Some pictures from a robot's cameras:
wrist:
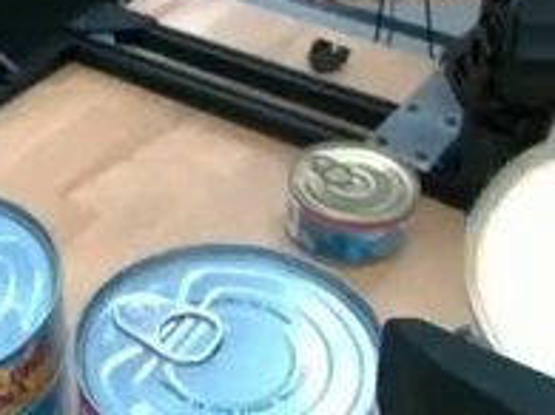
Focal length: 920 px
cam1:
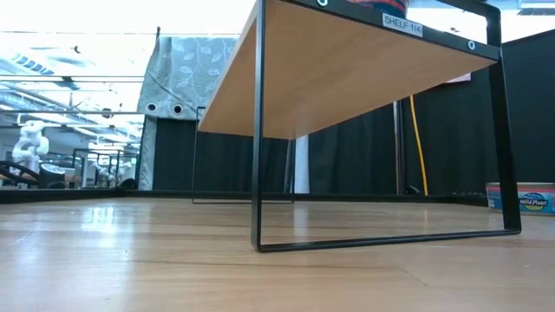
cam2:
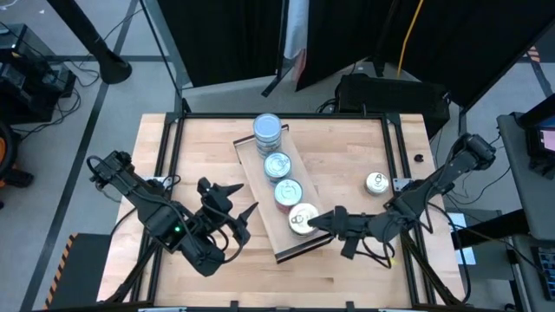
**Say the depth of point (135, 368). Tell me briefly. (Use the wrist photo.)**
The depth of point (135, 368) is 0.254 meters.

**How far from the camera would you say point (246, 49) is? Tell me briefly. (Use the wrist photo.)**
Looking through the camera, point (246, 49) is about 0.891 meters away.

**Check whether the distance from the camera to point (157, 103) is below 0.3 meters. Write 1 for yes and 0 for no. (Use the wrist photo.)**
0

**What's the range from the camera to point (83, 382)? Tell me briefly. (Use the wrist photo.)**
In camera coordinates, point (83, 382) has a depth of 0.247 meters.

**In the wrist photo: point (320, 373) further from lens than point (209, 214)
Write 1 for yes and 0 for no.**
0

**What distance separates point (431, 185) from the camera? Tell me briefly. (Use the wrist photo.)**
Point (431, 185) appears at a camera distance of 0.730 meters.

